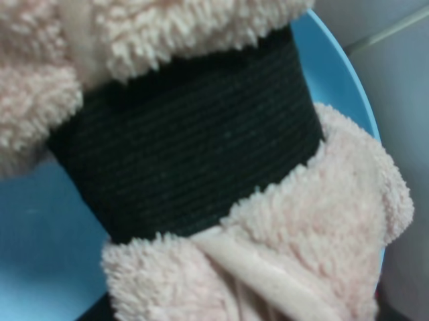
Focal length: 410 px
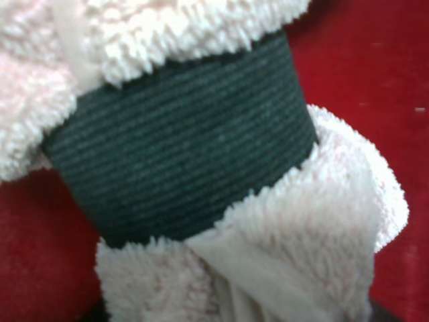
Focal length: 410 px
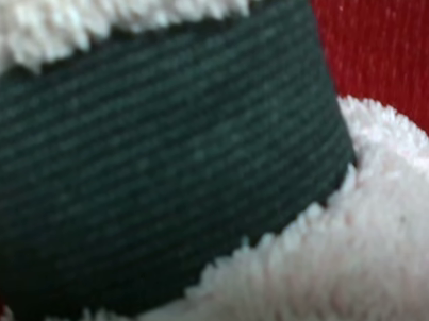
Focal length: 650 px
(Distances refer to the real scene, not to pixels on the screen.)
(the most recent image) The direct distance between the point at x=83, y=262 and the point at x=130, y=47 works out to 0.026 metres.
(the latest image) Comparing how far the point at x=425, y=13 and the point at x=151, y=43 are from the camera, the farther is the point at x=425, y=13.
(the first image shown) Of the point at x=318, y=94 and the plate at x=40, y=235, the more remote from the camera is the point at x=318, y=94.
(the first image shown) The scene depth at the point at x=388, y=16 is 0.225 metres.
